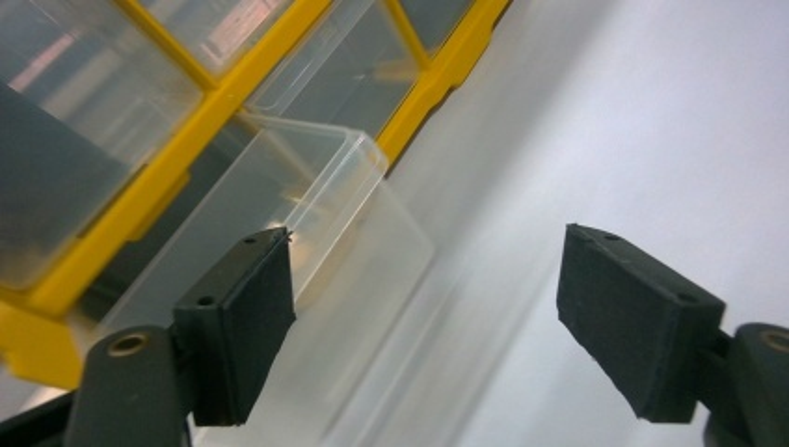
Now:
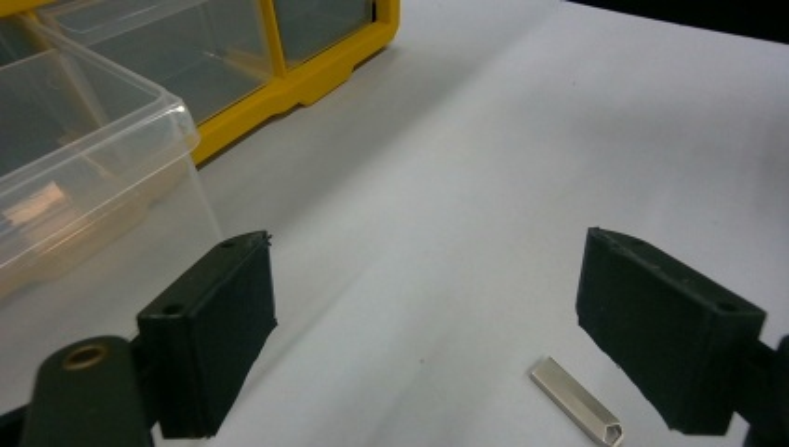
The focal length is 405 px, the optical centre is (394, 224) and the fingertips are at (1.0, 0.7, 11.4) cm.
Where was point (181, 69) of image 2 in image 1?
[343, 100]
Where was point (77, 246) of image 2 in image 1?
[318, 277]
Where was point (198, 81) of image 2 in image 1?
[358, 104]
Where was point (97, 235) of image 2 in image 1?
[329, 263]
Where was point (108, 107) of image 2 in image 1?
[309, 159]
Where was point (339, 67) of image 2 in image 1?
[479, 33]
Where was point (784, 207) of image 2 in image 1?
out of view
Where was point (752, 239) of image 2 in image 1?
out of view
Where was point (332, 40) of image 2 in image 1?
[462, 9]
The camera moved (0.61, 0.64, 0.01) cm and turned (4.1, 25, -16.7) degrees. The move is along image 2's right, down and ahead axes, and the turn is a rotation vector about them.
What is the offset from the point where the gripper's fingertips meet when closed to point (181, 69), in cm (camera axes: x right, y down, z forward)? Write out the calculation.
Same point in image 1: (343, 100)
Lens distortion: small
Corrected for the turn = (343, 100) rotated by (-4.1, -25, 16.7) degrees = (188, 77)
Parallax in y = 77 - 69 = 8 px, too small to triangulate
Depth ≈ 22.5 cm
Right of the camera ≈ -12.0 cm
Down from the camera ≈ -8.6 cm
Offset = (right, down, depth) - fingertips = (-12.0, -8.6, 22.5) - (1.0, 0.7, 11.4) = (-13.0, -9.3, 11.1) cm
If I closed now, would that point be between the fingertips? no
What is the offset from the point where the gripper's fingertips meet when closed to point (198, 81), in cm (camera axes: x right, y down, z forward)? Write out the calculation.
Same point in image 1: (358, 104)
Lens distortion: small, but the point shifts too little to triangulate reliably
Depth ≈ 23.6 cm
Right of the camera ≈ -11.6 cm
Down from the camera ≈ -8.4 cm
Offset = (right, down, depth) - fingertips = (-11.6, -8.4, 23.6) - (1.0, 0.7, 11.4) = (-12.6, -9.1, 12.2) cm
If I closed now, would that point be between the fingertips? no
